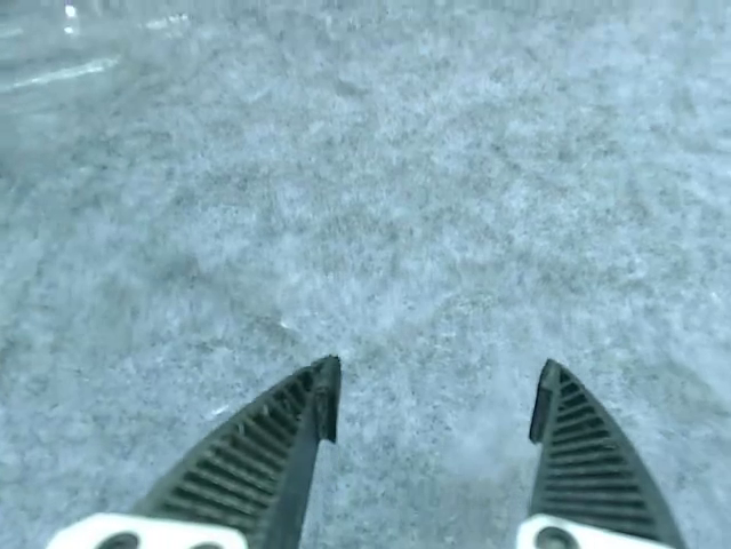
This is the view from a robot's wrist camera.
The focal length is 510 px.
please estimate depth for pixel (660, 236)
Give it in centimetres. about 15 centimeters
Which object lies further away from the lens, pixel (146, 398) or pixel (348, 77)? pixel (348, 77)
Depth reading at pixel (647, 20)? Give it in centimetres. about 17 centimeters
